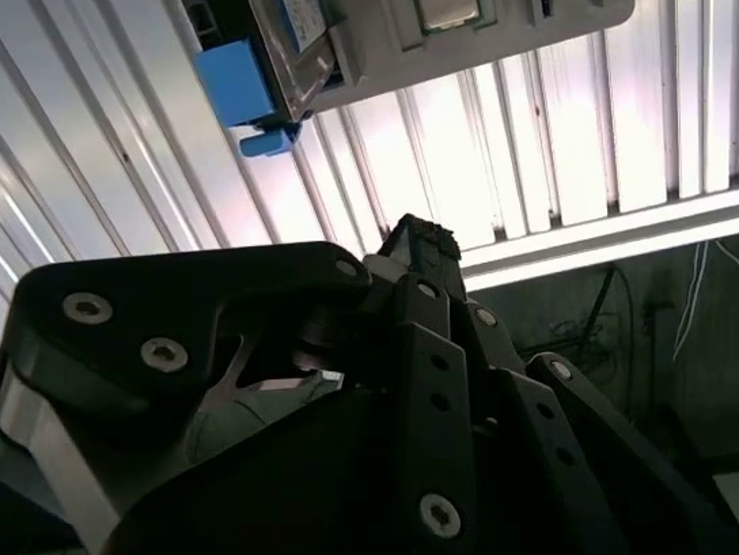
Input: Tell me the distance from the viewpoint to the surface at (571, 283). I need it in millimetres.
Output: 1352 millimetres
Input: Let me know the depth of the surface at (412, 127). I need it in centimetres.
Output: 35.4 centimetres
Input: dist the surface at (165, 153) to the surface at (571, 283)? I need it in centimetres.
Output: 117.8 centimetres
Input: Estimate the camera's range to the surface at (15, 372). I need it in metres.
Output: 0.072 metres
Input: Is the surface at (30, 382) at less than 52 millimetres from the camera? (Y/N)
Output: N
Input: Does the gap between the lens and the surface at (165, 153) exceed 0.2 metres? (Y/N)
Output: Y
